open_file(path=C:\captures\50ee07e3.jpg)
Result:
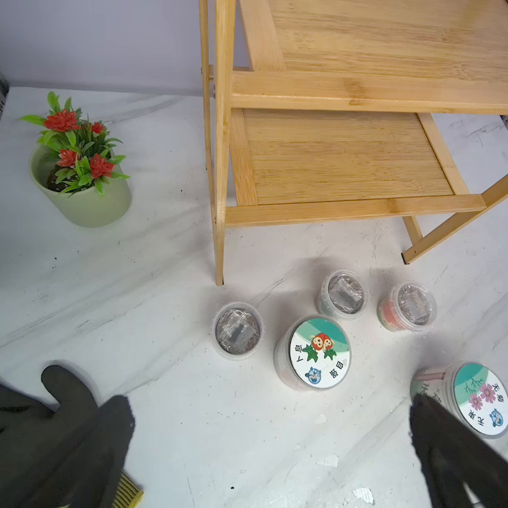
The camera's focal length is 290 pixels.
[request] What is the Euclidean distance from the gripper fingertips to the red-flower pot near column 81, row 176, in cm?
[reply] 37.1
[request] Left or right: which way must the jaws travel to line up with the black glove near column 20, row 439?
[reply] left
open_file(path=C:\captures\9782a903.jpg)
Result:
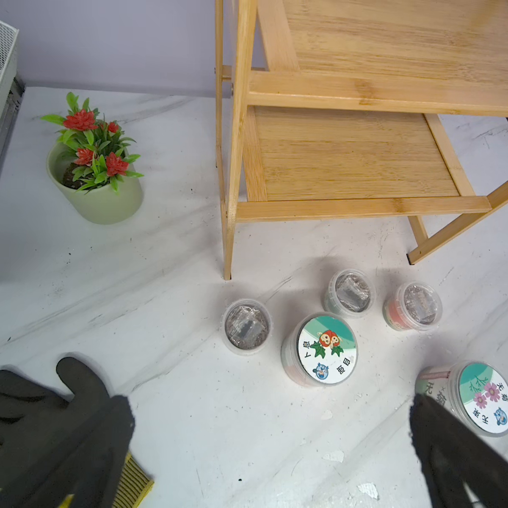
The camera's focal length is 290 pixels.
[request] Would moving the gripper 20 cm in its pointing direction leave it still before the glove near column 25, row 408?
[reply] Nope
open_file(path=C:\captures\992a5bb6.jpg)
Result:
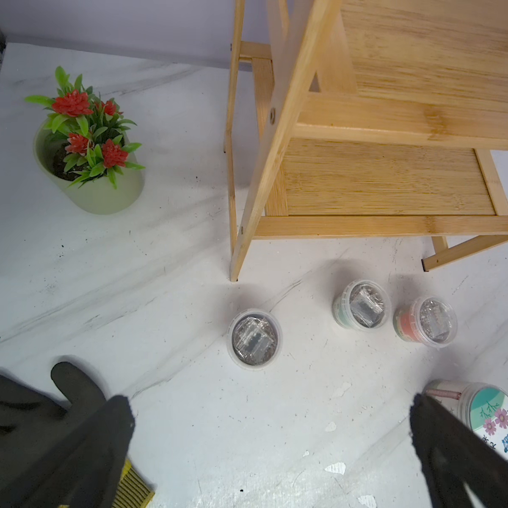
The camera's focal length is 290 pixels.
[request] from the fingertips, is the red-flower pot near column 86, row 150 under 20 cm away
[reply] Nope
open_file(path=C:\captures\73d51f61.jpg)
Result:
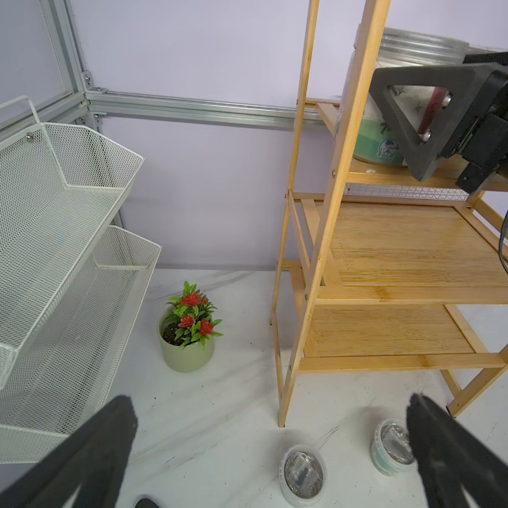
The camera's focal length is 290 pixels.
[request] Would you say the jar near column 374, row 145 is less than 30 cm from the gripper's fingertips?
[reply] Yep
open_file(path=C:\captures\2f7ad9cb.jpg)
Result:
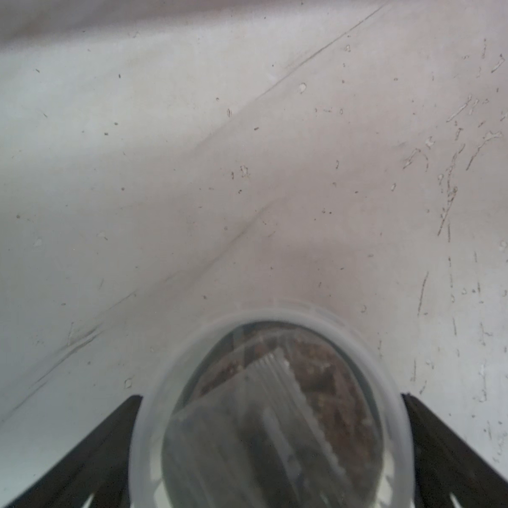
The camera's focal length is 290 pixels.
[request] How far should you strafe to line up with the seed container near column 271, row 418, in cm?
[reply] left: 0.1
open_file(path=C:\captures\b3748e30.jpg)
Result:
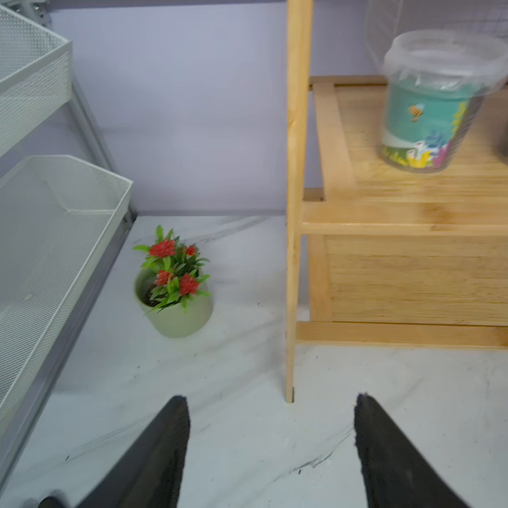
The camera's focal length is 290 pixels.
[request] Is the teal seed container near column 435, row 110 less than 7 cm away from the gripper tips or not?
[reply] Nope
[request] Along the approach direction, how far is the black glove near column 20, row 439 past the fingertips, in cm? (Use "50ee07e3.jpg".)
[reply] 12.8
